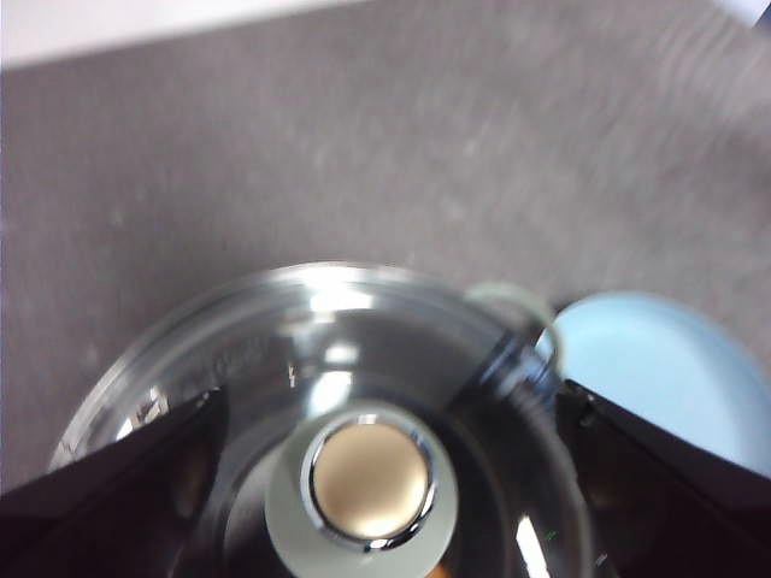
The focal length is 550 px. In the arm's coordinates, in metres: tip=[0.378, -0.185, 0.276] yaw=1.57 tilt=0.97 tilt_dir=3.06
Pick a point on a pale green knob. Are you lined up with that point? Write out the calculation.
Pale green knob: at (368, 488)
Spot straight below the gripper: (372, 502)
Gap right in the image ≈ -0.002 m
Gap up in the image ≈ 0.005 m
Image right, in the arm's axes = (cos(yaw), sin(yaw)) = (cos(1.57), sin(1.57)) = (0.001, 1.000)
Image up, in the arm's axes = (-sin(yaw), cos(yaw)) = (-1.000, 0.001)
Move = gap right × image right + gap up × image up = -0.002 × (0.001, 1.000) + 0.005 × (-1.000, 0.001) = (-0.005, -0.002) m
Target = tip + move = (0.378, -0.185) + (-0.005, -0.002) = (0.373, -0.187) m
Length of the move = √((-0.005)² + (-0.002)²) = 0.005 m
Lined up (within 0.02 m)? 0.005 < 0.02, so yes
